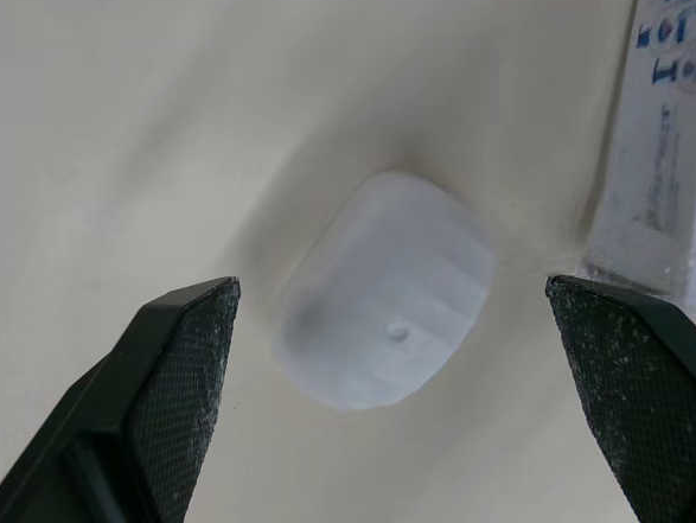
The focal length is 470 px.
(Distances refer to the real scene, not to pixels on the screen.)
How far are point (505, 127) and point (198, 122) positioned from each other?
0.254ft

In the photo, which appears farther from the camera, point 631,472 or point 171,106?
point 171,106

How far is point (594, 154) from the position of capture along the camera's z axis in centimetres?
12.4

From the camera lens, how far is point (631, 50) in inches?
4.62

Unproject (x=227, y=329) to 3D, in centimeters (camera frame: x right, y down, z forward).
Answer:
(-2.4, 1.4, 9.4)

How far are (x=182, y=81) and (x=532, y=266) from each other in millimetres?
101

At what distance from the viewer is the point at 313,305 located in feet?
0.363

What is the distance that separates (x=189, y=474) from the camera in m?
0.073

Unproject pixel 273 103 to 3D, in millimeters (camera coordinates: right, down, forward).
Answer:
(-18, -38, 111)

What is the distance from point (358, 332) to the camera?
0.108 meters

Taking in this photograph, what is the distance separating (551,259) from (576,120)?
3.7 cm

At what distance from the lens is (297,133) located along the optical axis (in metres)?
0.113

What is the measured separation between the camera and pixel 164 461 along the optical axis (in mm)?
64

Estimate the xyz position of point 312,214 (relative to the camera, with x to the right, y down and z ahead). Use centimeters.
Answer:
(-0.9, -1.2, 11.8)

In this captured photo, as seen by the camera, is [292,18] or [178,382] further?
[292,18]

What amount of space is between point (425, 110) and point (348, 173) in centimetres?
2.5

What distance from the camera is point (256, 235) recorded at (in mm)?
118

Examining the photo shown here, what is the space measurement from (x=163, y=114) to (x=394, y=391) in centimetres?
8.6

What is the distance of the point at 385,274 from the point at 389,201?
0.060 feet

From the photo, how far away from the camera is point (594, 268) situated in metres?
0.127

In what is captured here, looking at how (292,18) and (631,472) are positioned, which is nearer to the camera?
(631,472)
